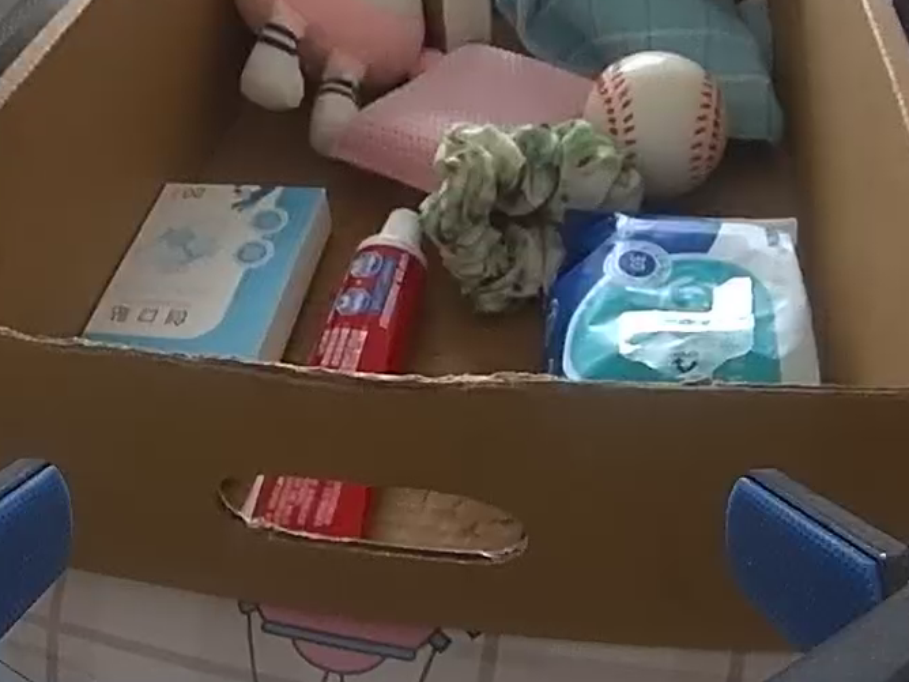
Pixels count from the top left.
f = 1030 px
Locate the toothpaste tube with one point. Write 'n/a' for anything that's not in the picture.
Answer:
x=370, y=297
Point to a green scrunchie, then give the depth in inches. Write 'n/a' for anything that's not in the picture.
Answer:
x=513, y=202, 14.3 in
